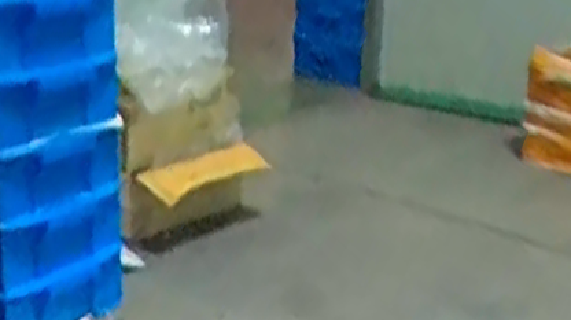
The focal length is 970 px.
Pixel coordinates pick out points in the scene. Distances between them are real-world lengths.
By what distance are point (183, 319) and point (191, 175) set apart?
0.242 metres

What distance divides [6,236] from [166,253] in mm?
400

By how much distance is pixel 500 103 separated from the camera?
1939 millimetres

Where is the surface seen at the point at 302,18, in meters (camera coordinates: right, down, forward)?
(0.050, -0.410, 2.821)

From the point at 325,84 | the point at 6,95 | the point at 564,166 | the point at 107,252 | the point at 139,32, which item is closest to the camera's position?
the point at 6,95

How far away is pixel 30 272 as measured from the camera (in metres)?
1.360

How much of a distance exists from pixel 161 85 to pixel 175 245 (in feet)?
0.926

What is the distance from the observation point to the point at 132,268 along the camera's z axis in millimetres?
1633

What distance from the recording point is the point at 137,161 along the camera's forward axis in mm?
1744

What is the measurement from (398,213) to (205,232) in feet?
1.162

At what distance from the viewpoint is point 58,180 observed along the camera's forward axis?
4.533 ft

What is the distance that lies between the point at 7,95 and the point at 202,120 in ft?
1.729

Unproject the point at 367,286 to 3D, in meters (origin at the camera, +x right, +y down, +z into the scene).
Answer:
(0.162, 0.250, 1.907)

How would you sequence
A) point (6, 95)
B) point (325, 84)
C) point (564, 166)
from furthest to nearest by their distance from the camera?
point (325, 84)
point (564, 166)
point (6, 95)

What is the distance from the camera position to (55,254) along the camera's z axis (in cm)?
138.6

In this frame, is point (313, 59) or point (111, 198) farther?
point (313, 59)

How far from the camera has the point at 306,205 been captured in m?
1.849

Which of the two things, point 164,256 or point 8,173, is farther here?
point 164,256

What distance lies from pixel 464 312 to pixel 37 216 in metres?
0.647

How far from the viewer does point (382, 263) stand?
183.6cm

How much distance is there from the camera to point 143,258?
1.637 metres

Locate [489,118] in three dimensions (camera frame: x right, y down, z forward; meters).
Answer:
(0.436, -0.088, 2.049)
